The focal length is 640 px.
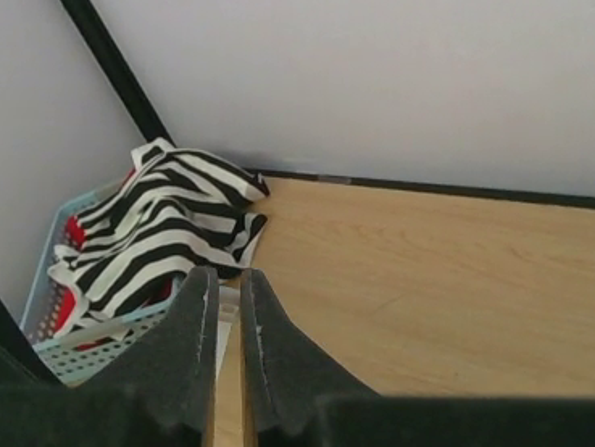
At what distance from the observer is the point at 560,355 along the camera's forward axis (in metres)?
0.557

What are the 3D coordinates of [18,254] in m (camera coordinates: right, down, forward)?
(-0.412, 0.045, 0.906)

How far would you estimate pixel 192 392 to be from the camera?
0.077m

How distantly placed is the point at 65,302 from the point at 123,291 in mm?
120

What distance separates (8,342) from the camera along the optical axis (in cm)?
25.6

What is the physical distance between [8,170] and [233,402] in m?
0.910

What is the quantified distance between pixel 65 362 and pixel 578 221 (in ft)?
1.914

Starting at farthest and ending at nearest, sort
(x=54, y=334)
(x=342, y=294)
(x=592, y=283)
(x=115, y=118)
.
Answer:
(x=115, y=118), (x=54, y=334), (x=342, y=294), (x=592, y=283)

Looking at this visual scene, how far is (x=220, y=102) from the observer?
0.938 meters

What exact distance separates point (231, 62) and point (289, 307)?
35.2 cm

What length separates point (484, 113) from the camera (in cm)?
70.5

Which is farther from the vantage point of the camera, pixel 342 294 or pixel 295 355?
pixel 342 294

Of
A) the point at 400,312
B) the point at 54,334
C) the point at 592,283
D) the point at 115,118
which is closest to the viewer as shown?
the point at 592,283

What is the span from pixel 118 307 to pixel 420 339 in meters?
0.335

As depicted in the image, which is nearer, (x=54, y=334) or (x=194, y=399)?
(x=194, y=399)

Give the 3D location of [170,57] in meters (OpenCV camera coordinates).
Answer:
(-0.189, -0.246, 0.920)

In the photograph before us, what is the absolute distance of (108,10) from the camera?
91.6 cm

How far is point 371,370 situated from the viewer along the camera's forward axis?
61.8cm

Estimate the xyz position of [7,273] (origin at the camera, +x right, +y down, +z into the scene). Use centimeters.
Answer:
(-42.4, 7.3, 89.5)

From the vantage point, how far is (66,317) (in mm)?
761

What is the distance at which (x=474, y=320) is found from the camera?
61.7 cm

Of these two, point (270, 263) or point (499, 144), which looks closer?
point (499, 144)

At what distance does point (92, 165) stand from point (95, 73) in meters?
0.147
